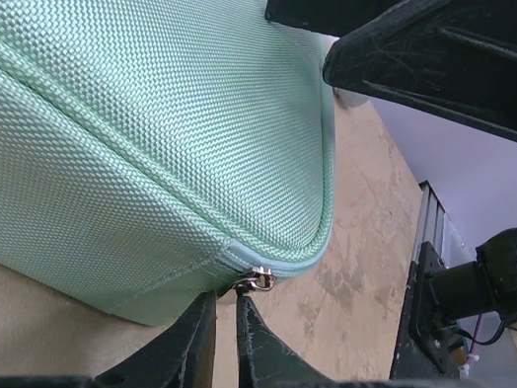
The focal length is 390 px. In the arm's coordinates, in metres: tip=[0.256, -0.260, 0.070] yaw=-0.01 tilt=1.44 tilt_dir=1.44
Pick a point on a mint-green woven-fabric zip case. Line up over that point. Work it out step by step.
Mint-green woven-fabric zip case: at (131, 152)
Going straight down, the gripper lands at: (224, 303)
Gap right in the picture ≈ -0.058 m
Gap up in the picture ≈ 0.020 m
Picture right, in the arm's axes = (cos(yaw), sin(yaw)) = (cos(-0.01), sin(-0.01)) = (1.000, -0.010)
Picture up, in the arm's axes = (-sin(yaw), cos(yaw)) = (0.010, 1.000)
Move = gap right × picture right + gap up × picture up = -0.058 × (1.000, -0.010) + 0.020 × (0.010, 1.000) = (-0.058, 0.021) m
New position = tip + move = (0.256, -0.260) + (-0.058, 0.021) = (0.198, -0.239) m
Distance to move = √((-0.058)² + 0.021²) = 0.062 m
Lined up before moving (within 0.02 m)? 0.062 ≥ 0.02, so no
